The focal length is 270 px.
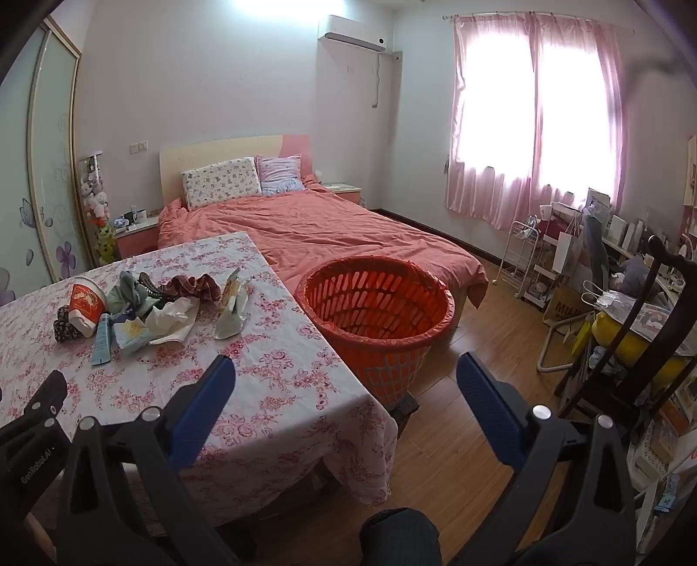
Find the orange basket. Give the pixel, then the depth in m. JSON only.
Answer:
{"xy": [375, 314], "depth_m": 0.636}

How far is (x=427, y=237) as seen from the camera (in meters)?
1.441

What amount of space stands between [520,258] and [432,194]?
124.9 centimetres

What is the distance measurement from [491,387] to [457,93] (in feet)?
9.856

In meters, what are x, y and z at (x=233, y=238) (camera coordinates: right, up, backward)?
(-0.294, 0.119, -0.645)

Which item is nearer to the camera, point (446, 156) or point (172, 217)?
point (172, 217)

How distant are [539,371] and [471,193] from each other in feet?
6.021

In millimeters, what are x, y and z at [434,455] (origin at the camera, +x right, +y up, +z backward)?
(338, -662, -843)

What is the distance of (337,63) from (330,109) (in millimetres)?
608

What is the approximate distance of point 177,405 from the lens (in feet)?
0.220

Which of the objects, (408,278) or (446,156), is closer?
(408,278)

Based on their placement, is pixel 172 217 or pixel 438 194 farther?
pixel 438 194

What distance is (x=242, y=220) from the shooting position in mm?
1586

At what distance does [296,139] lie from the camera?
2.393m

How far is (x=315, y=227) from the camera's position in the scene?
1.555 meters

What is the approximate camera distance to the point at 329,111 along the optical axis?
2.493 metres

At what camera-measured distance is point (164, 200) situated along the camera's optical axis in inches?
73.19

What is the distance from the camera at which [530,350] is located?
1.337 meters
